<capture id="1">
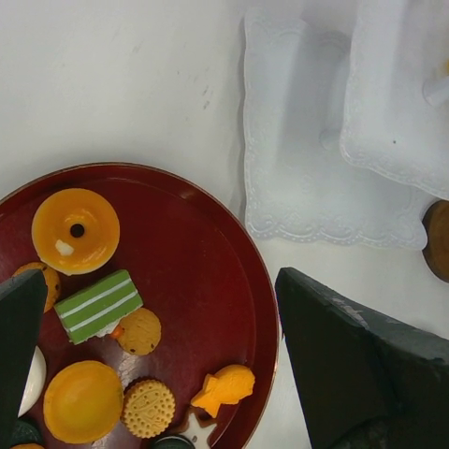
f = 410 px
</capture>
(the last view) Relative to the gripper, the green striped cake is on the left.
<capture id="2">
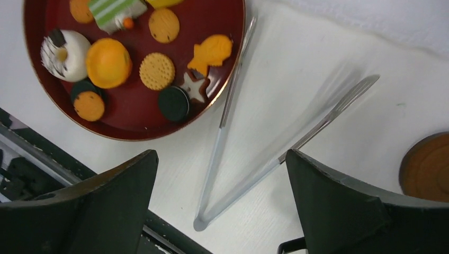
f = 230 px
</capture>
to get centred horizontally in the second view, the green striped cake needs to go right.
